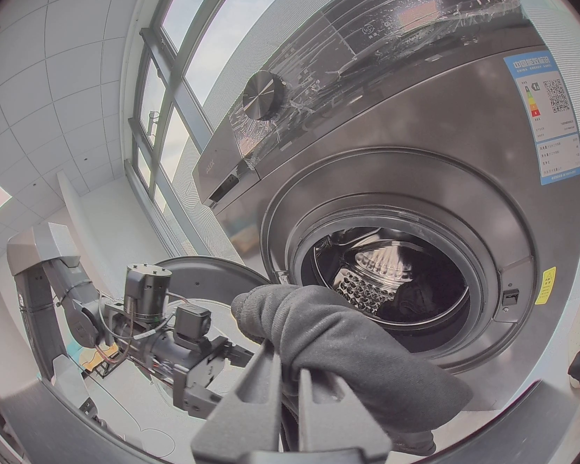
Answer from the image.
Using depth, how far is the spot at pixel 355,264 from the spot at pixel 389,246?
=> They're about 143 mm apart.
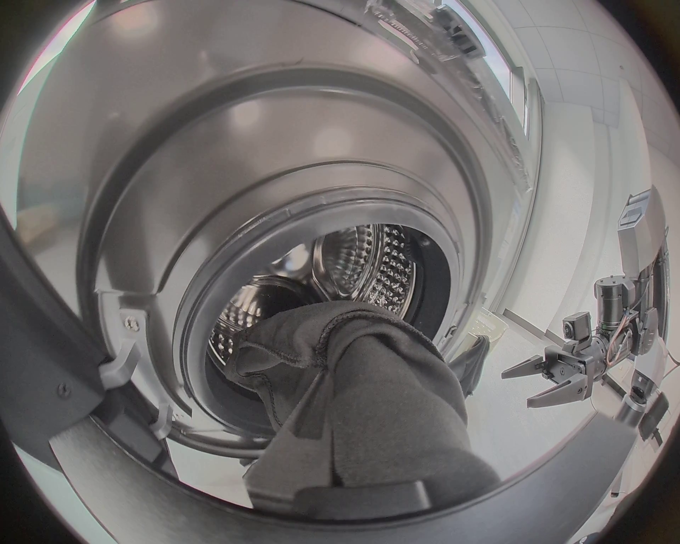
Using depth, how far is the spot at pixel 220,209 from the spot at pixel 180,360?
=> They're about 107 mm apart.
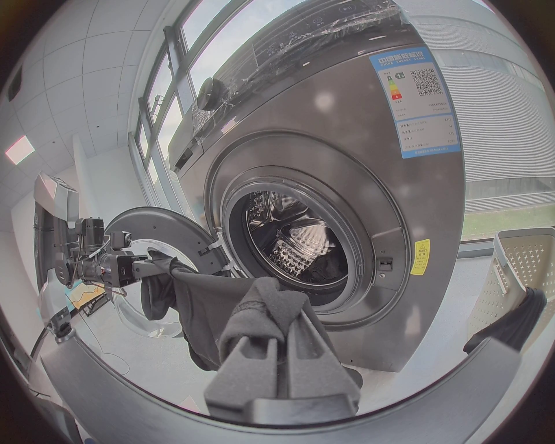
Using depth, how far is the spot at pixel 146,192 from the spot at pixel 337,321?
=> They're about 3724 mm apart.
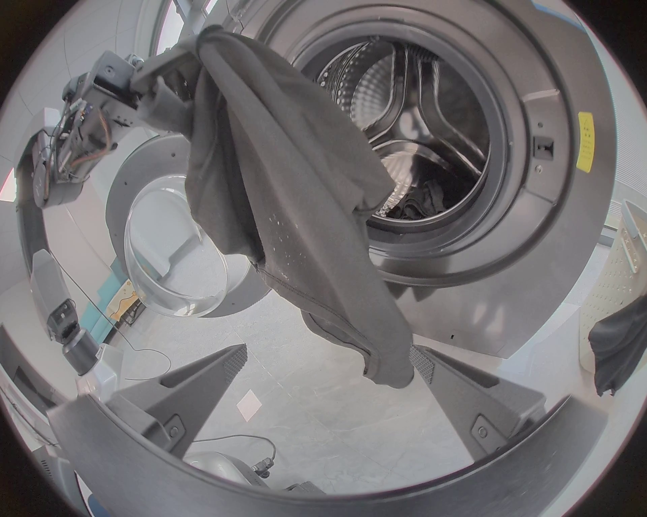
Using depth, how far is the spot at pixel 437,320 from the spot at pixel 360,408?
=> They're about 277 mm apart.
